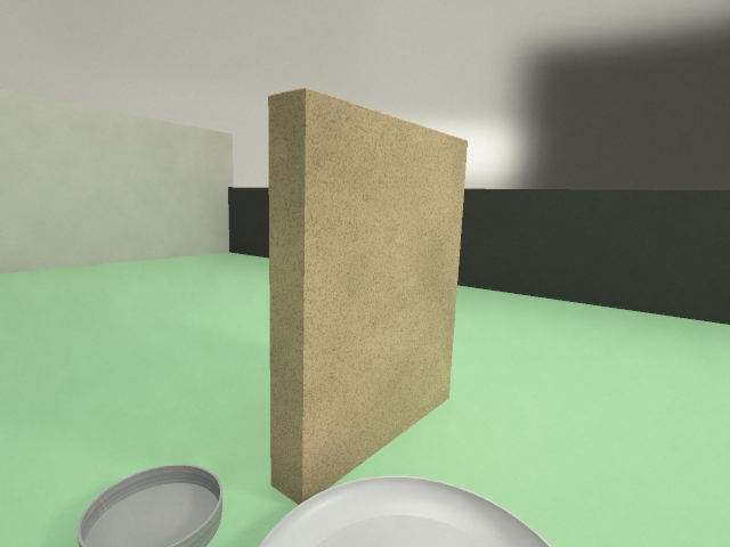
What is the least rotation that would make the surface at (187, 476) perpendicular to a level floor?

4 deg.

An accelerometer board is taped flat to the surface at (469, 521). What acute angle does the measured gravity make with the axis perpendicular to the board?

25 deg.

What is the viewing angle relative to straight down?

80 deg.

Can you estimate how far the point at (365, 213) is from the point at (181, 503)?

18.6 cm.

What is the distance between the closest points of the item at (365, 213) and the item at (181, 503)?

2.8 cm.

